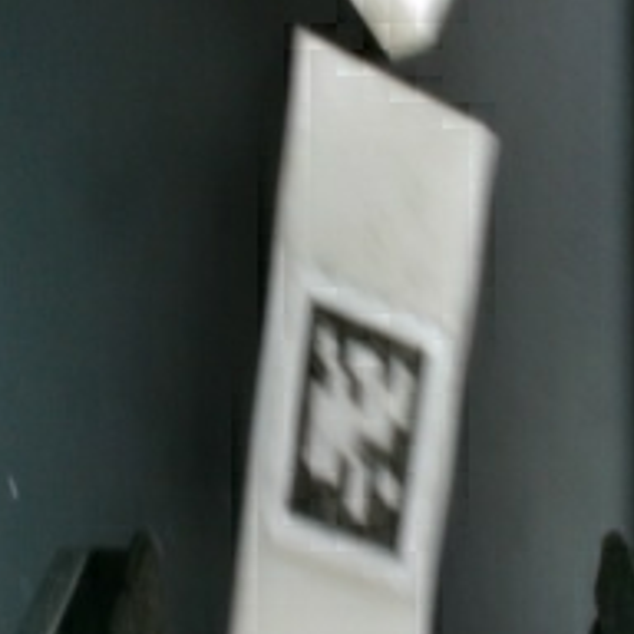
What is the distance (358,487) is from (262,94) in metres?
0.049

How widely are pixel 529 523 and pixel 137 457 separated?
0.086 metres

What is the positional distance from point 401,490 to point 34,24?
3.28 inches

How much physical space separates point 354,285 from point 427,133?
0.017 m

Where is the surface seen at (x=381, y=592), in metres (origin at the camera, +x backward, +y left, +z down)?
(-0.085, -0.010, 0.025)

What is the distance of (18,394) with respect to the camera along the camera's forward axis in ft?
0.354

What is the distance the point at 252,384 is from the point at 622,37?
8.8 centimetres

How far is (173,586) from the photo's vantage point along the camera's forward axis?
114 mm

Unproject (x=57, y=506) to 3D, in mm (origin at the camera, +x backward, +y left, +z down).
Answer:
(-111, 53, 22)

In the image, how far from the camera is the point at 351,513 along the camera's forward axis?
0.274 ft

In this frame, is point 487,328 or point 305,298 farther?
point 487,328

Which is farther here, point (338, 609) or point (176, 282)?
point (176, 282)

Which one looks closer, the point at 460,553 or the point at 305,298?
the point at 305,298

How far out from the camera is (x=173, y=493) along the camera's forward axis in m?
0.112

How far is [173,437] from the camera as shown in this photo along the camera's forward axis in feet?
0.362

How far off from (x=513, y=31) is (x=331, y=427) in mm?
62

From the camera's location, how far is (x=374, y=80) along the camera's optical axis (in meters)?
0.079

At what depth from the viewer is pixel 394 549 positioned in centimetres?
8.4

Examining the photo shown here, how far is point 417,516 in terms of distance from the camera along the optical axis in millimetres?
84

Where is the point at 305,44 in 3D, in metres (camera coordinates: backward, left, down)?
(-0.079, 0.002, -0.023)

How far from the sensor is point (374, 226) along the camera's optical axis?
80mm
